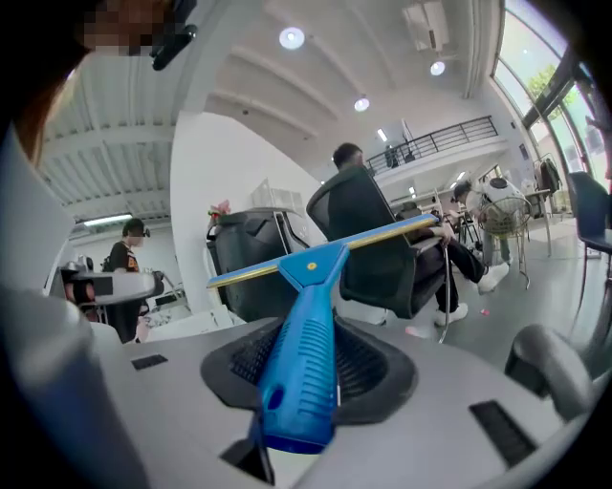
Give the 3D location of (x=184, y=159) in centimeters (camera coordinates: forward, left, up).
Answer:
(107.4, 126.2, 87.8)

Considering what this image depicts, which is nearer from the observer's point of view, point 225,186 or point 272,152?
point 225,186

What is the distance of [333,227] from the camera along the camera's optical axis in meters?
0.75

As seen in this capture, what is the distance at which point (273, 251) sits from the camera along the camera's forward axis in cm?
93.0

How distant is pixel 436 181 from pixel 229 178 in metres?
7.03

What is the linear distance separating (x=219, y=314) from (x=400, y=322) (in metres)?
1.29

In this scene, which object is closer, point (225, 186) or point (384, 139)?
point (225, 186)

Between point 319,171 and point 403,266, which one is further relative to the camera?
point 319,171

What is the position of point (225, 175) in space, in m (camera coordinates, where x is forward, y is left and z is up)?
(1.959, 1.300, 1.113)

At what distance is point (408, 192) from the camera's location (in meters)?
5.64

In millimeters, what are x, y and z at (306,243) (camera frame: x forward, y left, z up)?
(1173, 14, 24)

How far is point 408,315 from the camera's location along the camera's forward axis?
0.48 m

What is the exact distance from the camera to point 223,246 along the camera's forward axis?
36.85 inches

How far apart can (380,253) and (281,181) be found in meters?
2.81

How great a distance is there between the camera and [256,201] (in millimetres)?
2382

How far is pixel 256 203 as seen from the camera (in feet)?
7.81

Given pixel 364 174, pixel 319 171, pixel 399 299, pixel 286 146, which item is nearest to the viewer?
pixel 364 174

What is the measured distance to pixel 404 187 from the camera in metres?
5.43

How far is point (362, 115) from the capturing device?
428.0cm

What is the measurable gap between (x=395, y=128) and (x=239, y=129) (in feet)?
18.67

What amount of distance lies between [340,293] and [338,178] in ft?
2.19

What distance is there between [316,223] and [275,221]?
305 millimetres

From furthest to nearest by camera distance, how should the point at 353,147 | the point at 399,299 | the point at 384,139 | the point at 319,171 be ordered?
1. the point at 319,171
2. the point at 384,139
3. the point at 353,147
4. the point at 399,299
